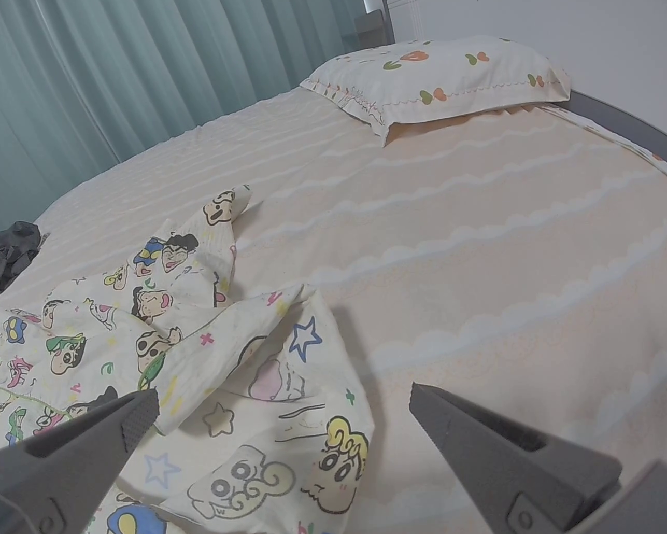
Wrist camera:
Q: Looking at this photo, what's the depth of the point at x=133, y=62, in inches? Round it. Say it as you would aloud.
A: Thirty-seven inches.
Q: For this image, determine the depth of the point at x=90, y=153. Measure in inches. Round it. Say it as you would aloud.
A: Forty-six inches.
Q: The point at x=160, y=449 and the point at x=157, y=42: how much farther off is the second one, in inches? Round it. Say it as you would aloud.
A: Thirty-one inches.
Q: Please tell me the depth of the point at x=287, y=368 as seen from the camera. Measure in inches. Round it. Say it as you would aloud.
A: Six inches.
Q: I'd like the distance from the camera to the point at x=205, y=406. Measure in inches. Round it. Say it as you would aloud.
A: Six inches.
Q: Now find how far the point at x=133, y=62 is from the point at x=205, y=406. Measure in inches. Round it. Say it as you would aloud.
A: Sixty-seven inches.
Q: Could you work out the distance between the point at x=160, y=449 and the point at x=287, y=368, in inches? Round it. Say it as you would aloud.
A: Four inches.
